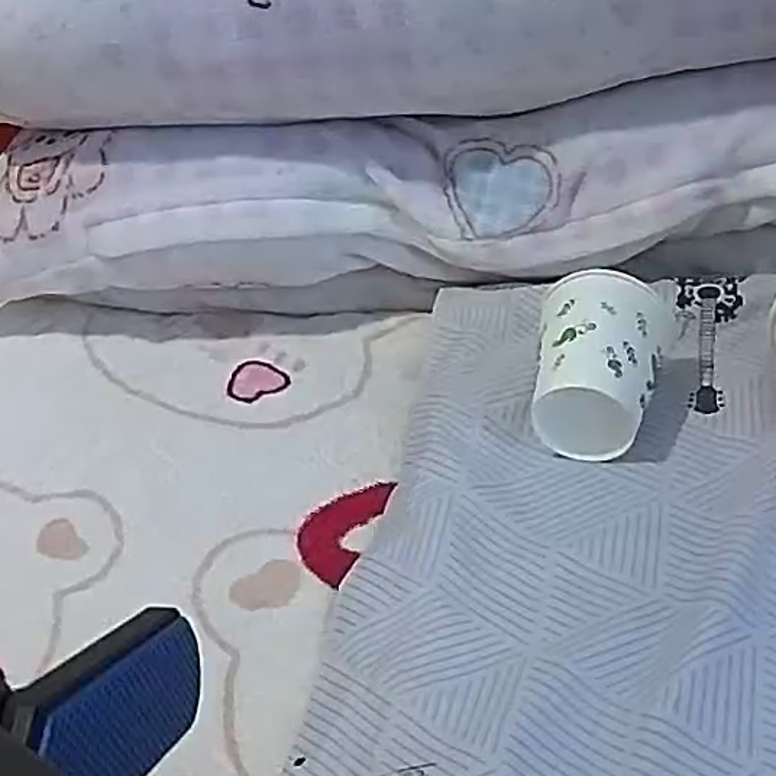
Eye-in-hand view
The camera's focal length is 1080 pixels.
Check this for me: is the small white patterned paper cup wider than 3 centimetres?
yes
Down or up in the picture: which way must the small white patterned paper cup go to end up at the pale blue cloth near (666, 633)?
down
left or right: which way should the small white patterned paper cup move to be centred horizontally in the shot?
left
